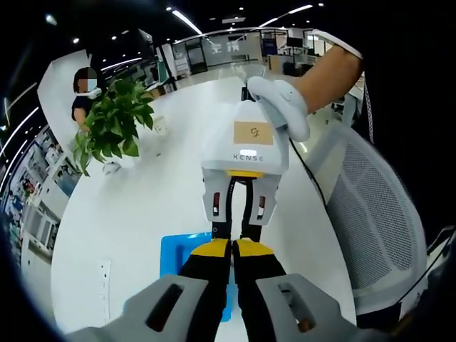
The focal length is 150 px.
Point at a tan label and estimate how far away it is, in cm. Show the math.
Position in the image: (247, 132)
Edges: (233, 132), (272, 134)
Apparent size = √((272 - 233)² + (134 - 132)²) = 39 px
Physical size ≈ 2.5 cm
Distance = focal length · physical size / apparent size = 150 · 2.5 / 39 = 9.6 cm
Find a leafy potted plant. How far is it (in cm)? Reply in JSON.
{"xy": [110, 137], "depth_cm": 37.4}
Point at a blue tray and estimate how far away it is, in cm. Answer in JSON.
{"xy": [178, 247], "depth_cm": 28.2}
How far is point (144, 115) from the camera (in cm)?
45.5
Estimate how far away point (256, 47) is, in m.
4.056
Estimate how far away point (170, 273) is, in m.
0.228
